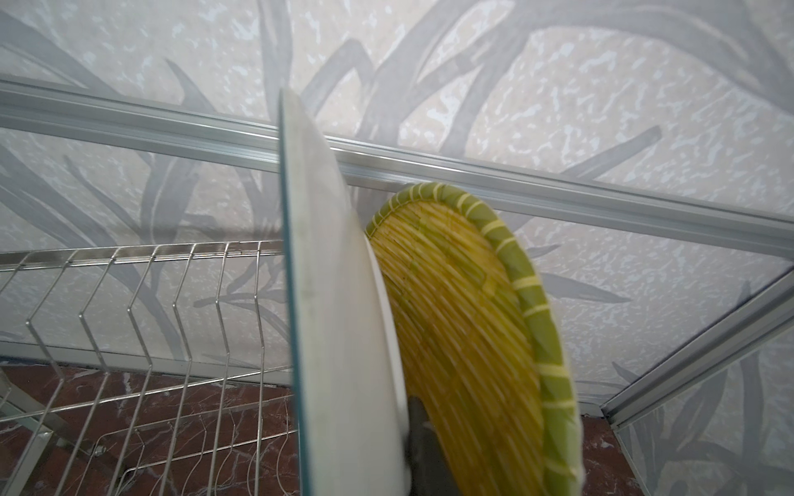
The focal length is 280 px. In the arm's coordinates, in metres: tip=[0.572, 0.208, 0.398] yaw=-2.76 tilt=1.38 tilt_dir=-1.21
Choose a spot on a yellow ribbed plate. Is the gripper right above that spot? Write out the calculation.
Yellow ribbed plate: at (464, 321)
Where the gripper would land: (383, 409)
Error right in the image ≈ 0.030 m
Error up in the image ≈ 0.027 m
Image right, in the arm's axes = (cos(yaw), sin(yaw)) = (cos(-2.76), sin(-2.76)) = (-0.928, -0.372)
Image up, in the arm's axes = (-sin(yaw), cos(yaw)) = (0.372, -0.928)
Move = error right × image right + error up × image up = 0.030 × (-0.928, -0.372) + 0.027 × (0.372, -0.928) = (-0.018, -0.036) m
Target = tip + move = (0.572, 0.208) + (-0.018, -0.036) = (0.554, 0.172) m
Length of the move = √((-0.018)² + (-0.036)²) = 0.040 m
Lined up (within 0.02 m)? 0.040 ≥ 0.02, so no
